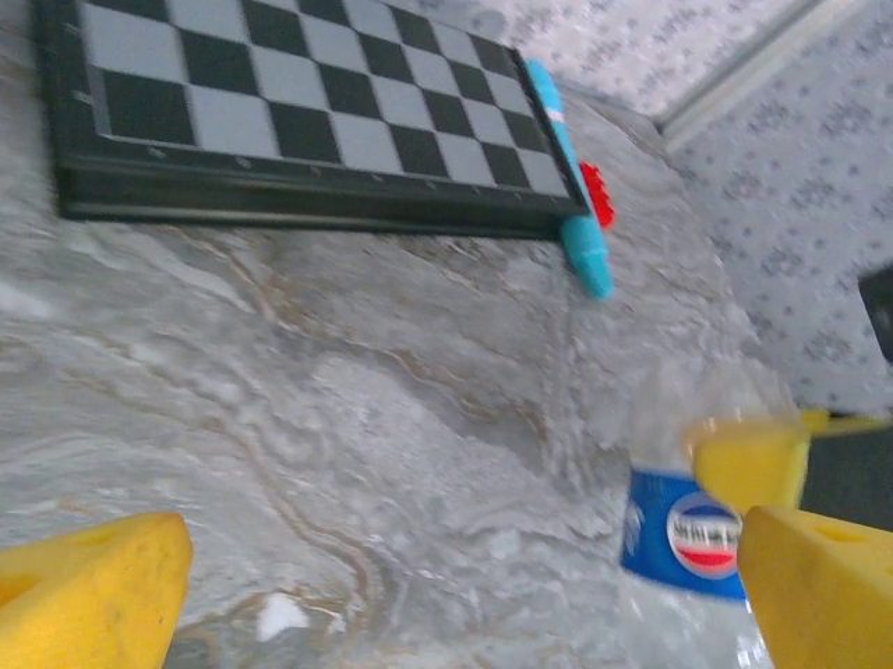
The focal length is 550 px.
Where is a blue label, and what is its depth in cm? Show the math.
Pixel: (680, 535)
Edges: (679, 587), (696, 486)
Size in the image = √((696 - 679)² + (587 - 486)²) = 102 px
Real size ≈ 3.7 cm
Depth = focal length × real size / size in the image = 550 × 3.7 / 102 = 20.0 cm
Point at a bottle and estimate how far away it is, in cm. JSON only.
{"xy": [687, 619], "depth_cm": 19.7}
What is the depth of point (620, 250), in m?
0.53
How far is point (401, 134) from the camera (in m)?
0.35
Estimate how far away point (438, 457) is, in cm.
31.8
